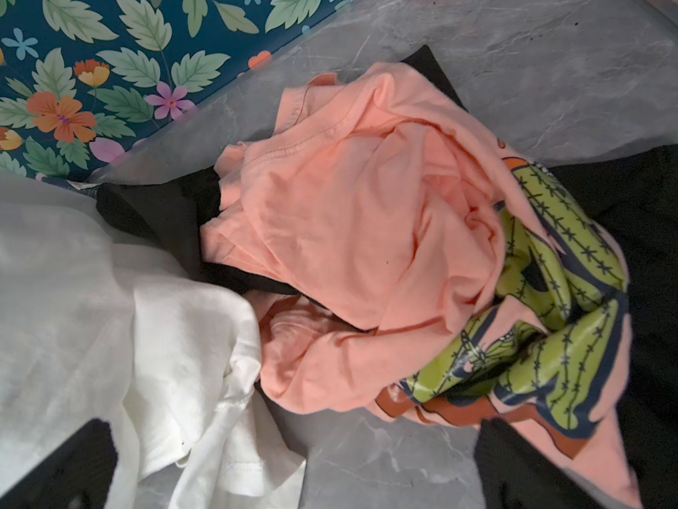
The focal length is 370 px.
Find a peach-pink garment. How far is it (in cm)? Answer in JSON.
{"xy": [358, 213], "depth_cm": 22.9}
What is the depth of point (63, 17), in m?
0.395
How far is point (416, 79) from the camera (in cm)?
24.8
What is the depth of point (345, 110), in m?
0.254
